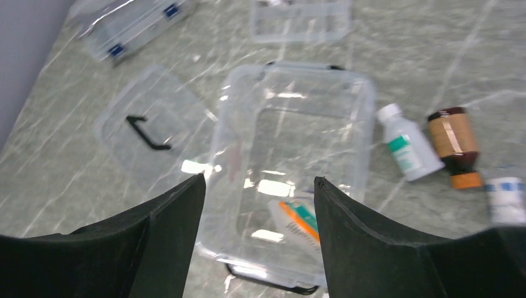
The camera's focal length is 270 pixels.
If the next step is backing off from the brown bottle seen at (450,128), which way, left or right in the camera image, should the gripper head? Left
Pulling the brown bottle seen at (450,128) toward the side edge of the photo it's farthest from: right or left? Left
